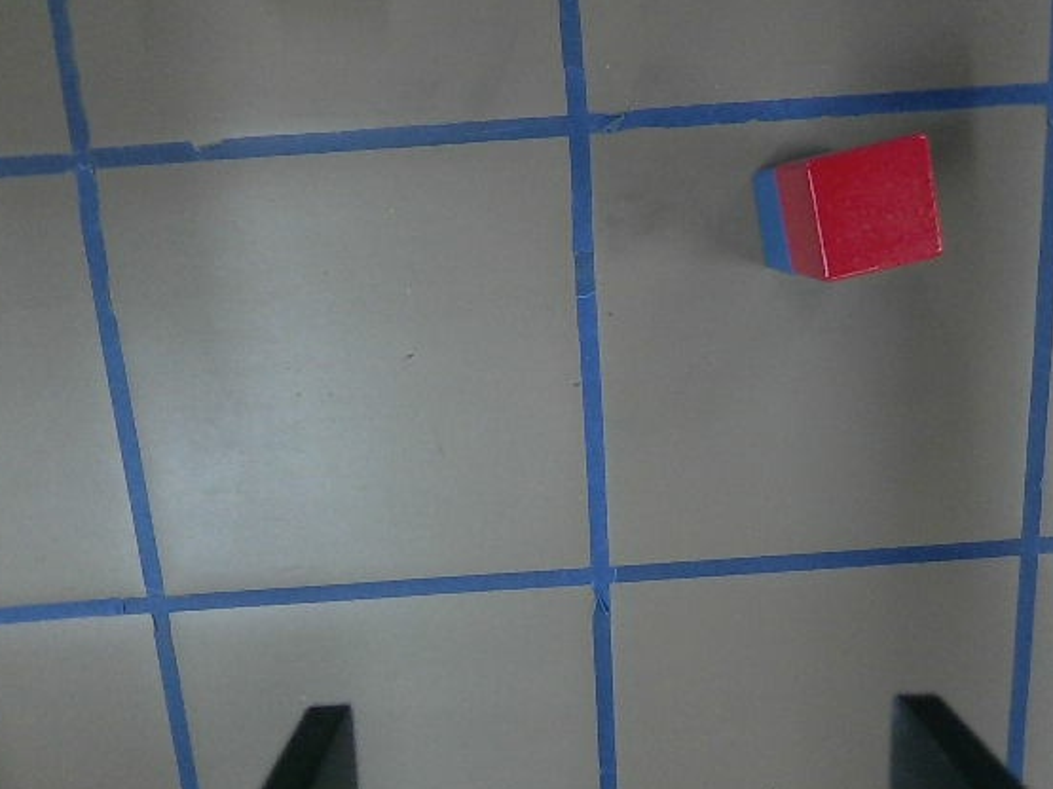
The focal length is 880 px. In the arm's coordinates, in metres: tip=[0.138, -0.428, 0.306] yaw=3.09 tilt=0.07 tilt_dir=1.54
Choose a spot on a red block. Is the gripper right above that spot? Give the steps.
Red block: at (854, 211)
Going straight down, the gripper lands at: (576, 417)
Gap right in the picture: about 0.111 m
Gap up in the picture: about 0.101 m
Picture right, in the arm's axes = (cos(yaw), sin(yaw)) = (cos(3.09), sin(3.09)) = (-0.999, 0.052)
Picture up, in the arm's axes = (-sin(yaw), cos(yaw)) = (-0.052, -0.999)
Move = gap right * picture right + gap up * picture up = 0.111 * (-0.999, 0.052) + 0.101 * (-0.052, -0.999) = (-0.116, -0.095) m
Goal = tip + move = (0.138, -0.428) + (-0.116, -0.095) = (0.022, -0.523) m
Distance to move = sqrt((-0.116)^2 + (-0.095)^2) = 0.150 m
Lined up (within 0.02 m)? 0.150 >= 0.02, so no
